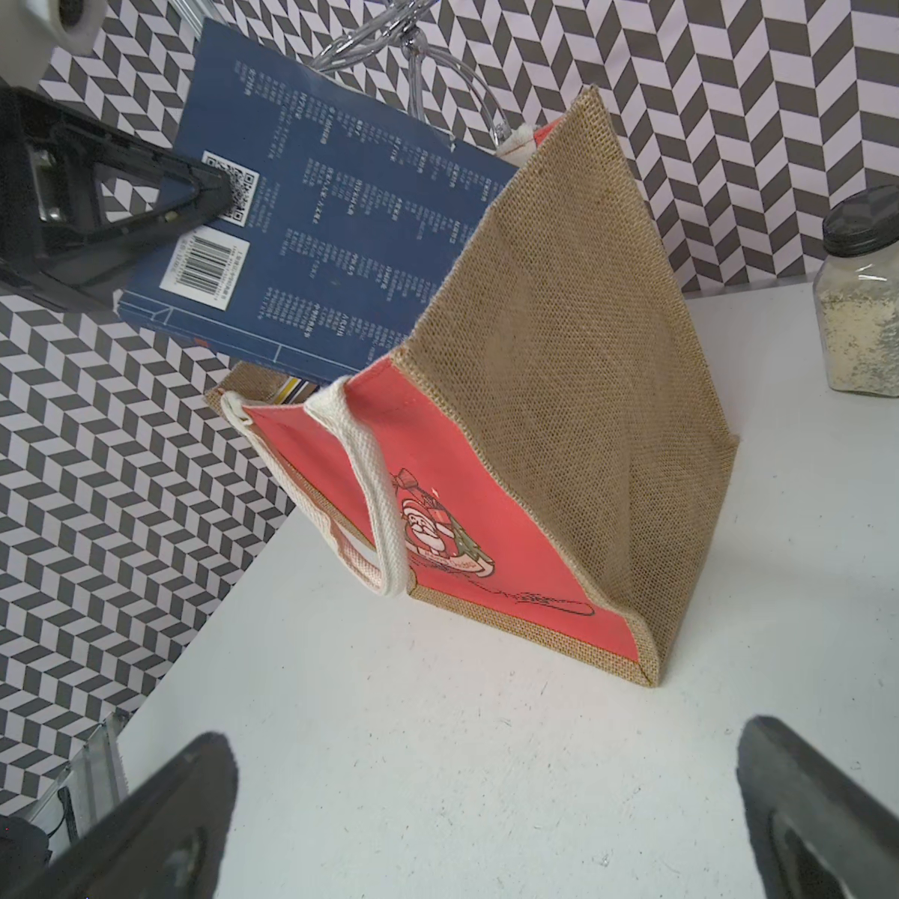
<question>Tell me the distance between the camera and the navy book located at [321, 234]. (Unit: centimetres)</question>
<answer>26.5 centimeters</answer>
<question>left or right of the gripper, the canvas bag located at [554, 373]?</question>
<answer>Right</answer>
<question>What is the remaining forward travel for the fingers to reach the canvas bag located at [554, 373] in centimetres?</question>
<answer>16.1 centimeters</answer>
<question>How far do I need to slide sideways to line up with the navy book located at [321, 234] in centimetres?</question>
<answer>6.4 centimeters left</answer>
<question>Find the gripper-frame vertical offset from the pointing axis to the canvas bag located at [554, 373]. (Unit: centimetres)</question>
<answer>1.9 centimeters up</answer>
